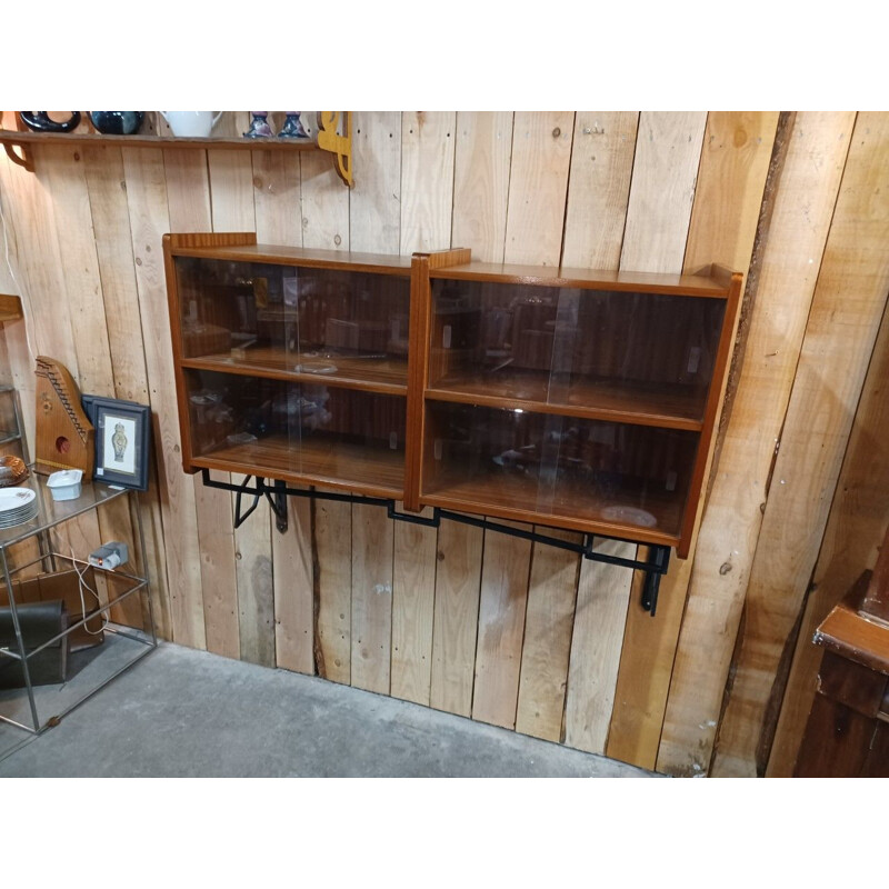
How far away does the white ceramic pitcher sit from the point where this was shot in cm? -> Roughly 248cm from the viewpoint.
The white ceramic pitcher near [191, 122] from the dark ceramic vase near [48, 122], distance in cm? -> roughly 55cm
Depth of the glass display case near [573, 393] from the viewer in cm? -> Estimated at 220cm.
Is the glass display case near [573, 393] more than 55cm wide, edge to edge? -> yes
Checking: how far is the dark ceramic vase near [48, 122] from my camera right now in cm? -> Around 266cm.
